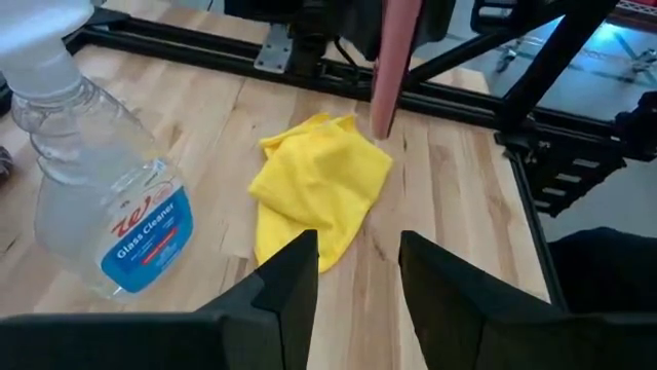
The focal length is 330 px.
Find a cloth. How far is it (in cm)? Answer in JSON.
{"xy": [318, 183], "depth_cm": 39.2}
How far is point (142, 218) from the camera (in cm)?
26.9
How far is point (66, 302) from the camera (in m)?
0.31
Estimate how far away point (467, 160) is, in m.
0.52
